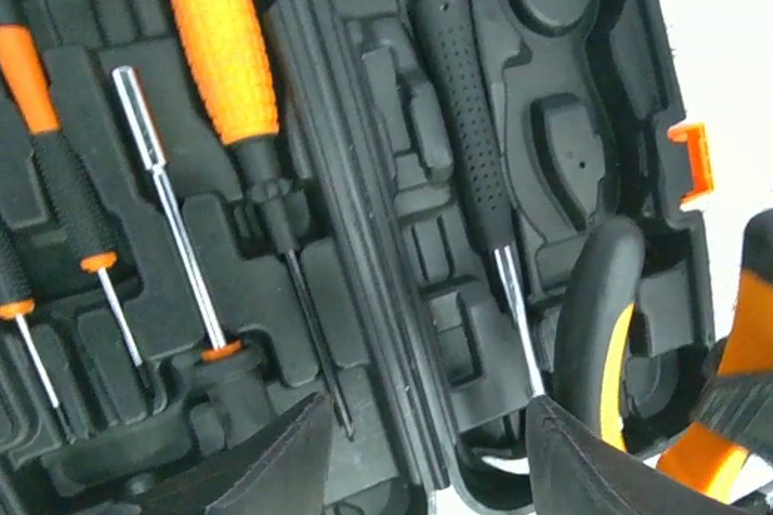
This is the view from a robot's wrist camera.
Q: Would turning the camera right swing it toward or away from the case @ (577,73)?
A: toward
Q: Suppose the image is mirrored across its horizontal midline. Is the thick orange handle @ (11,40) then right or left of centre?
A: left
